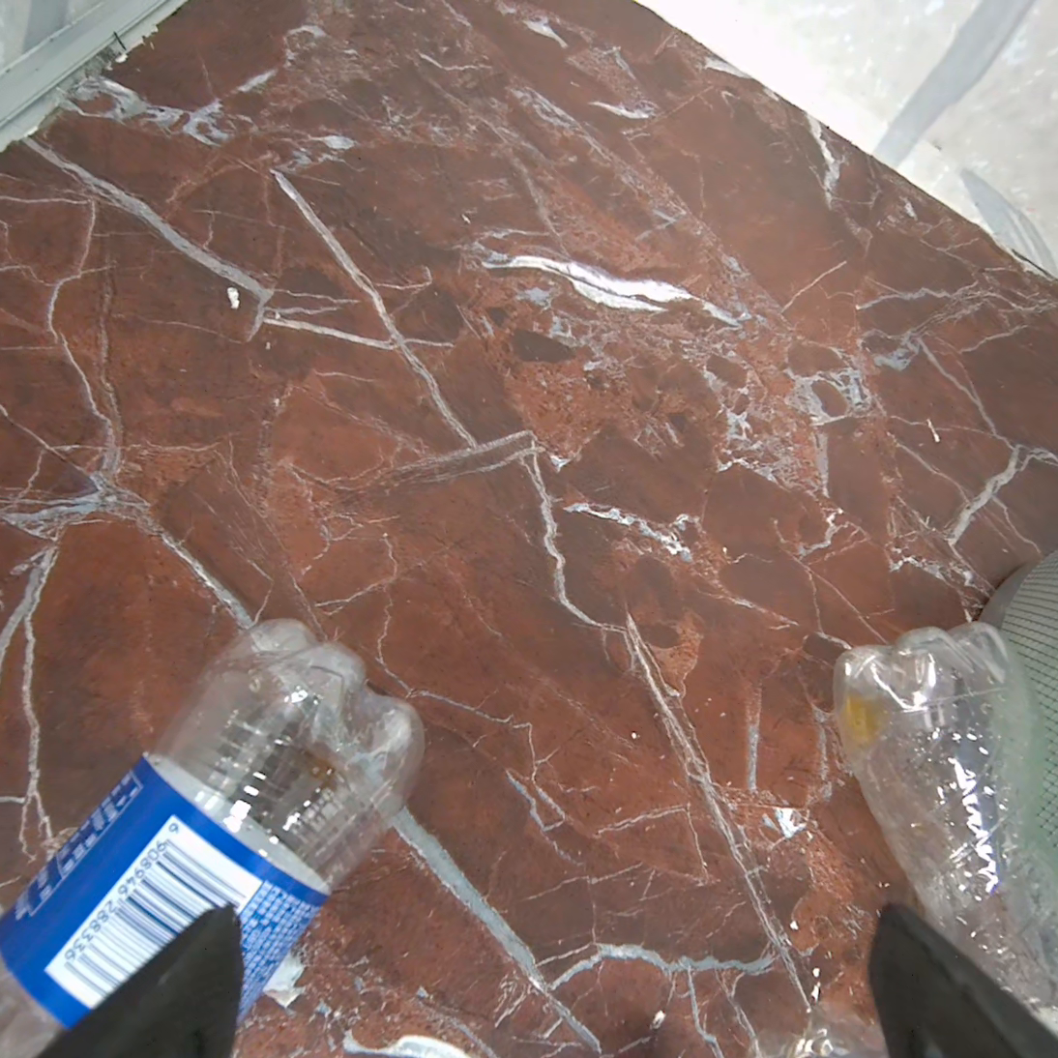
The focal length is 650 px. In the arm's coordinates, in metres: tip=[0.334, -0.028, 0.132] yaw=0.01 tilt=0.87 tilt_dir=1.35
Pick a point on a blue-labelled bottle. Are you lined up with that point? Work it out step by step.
Blue-labelled bottle: pixel (193, 853)
Spot straight below the gripper: (441, 901)
Gap right in the image ≈ -0.062 m
Gap up in the image ≈ 0.013 m
Image right, in the arm's axes = (cos(yaw), sin(yaw)) = (cos(0.01), sin(0.01)) = (1.000, 0.010)
Image up, in the arm's axes = (-sin(yaw), cos(yaw)) = (-0.010, 1.000)
Move = gap right * image right + gap up * image up = -0.062 * (1.000, 0.010) + 0.013 * (-0.010, 1.000) = (-0.062, 0.012) m
New position = tip + move = (0.334, -0.028) + (-0.062, 0.012) = (0.272, -0.016) m
Distance to move = sqrt((-0.062)^2 + 0.012^2) = 0.063 m
Lined up (within 0.02 m)? 0.063 >= 0.02, so no
